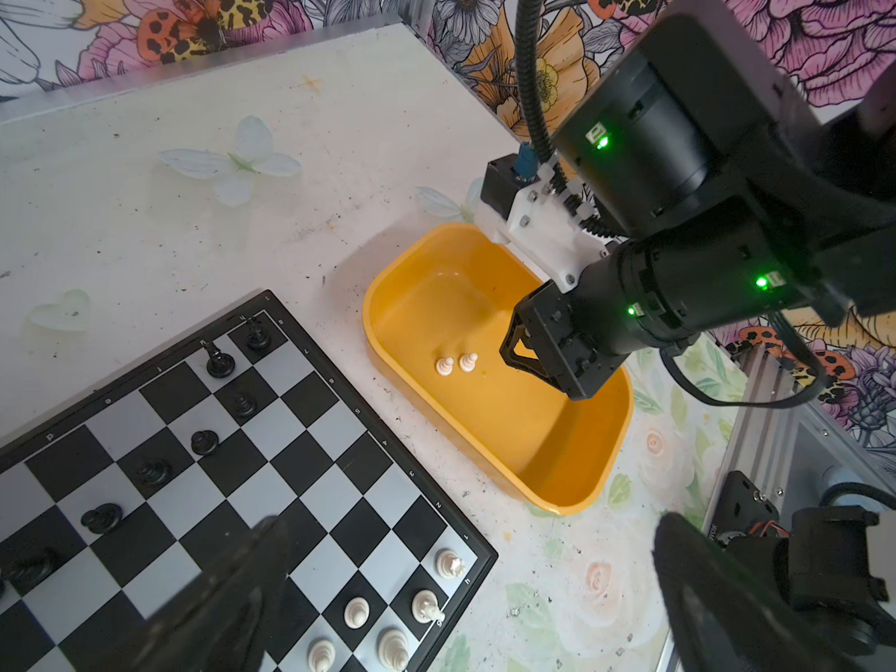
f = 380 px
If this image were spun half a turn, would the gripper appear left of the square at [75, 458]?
Yes.
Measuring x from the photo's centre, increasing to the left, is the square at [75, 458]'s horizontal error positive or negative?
Positive.
